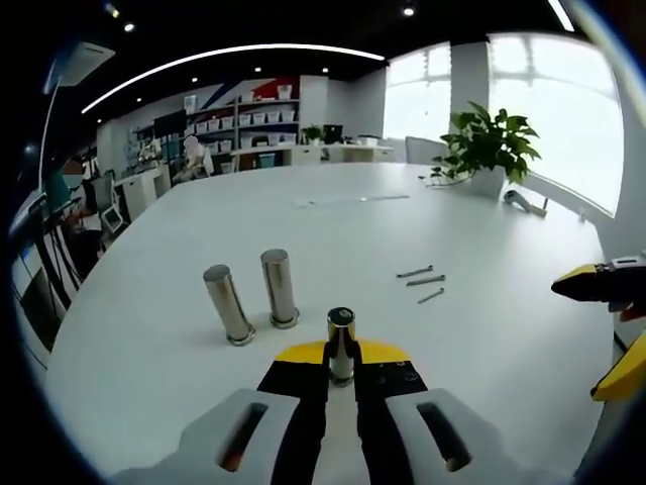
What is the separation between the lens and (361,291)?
0.21m

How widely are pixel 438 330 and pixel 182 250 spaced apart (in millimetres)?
351

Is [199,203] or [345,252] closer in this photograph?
[345,252]

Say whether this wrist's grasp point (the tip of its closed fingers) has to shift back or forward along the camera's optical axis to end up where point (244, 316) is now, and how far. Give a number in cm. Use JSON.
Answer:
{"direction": "forward", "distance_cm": 3.2}

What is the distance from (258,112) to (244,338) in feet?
17.28

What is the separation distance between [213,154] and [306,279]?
5.22 m

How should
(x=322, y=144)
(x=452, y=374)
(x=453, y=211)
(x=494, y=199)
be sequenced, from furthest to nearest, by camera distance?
1. (x=322, y=144)
2. (x=494, y=199)
3. (x=453, y=211)
4. (x=452, y=374)

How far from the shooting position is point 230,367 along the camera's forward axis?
126mm

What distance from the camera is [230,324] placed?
0.14m

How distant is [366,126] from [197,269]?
16.662ft

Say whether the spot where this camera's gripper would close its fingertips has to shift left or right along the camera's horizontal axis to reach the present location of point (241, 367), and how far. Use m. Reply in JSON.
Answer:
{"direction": "left", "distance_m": 0.073}

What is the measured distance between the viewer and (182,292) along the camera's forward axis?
18.9cm

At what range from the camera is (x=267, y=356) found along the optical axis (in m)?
0.14

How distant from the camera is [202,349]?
13.5 cm

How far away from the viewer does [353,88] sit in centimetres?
445.6

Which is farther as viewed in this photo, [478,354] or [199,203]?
[199,203]

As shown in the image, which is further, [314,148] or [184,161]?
[184,161]

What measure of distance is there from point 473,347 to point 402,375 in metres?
0.12

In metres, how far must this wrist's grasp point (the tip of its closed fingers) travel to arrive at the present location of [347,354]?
0.008

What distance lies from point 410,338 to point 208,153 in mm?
4547

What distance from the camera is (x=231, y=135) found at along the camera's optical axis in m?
3.98

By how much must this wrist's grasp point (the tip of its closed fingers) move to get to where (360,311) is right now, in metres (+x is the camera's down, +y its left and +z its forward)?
(-0.002, -0.018, 0.069)

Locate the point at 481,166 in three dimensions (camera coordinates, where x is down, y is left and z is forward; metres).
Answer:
(-0.287, -0.509, 0.580)

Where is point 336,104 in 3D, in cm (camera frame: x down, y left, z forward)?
(-371.8, -0.7, 463.6)

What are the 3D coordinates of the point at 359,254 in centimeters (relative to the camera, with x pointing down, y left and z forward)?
(0.7, -3.0, 27.1)

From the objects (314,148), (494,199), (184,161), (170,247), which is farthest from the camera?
(184,161)

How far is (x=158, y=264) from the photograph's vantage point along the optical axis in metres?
0.23
